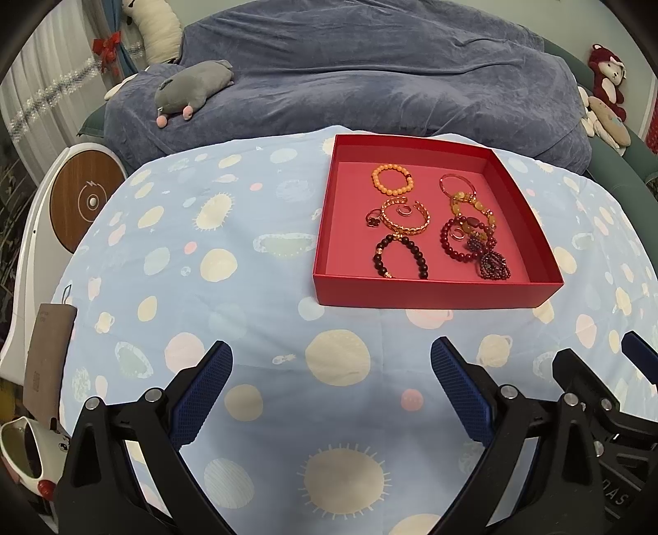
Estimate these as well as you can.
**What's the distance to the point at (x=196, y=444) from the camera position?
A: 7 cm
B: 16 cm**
B

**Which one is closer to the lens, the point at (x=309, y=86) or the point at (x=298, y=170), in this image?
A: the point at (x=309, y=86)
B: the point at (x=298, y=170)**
B

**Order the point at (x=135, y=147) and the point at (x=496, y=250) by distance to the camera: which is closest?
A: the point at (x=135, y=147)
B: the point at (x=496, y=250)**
B

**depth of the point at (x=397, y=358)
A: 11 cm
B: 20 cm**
B

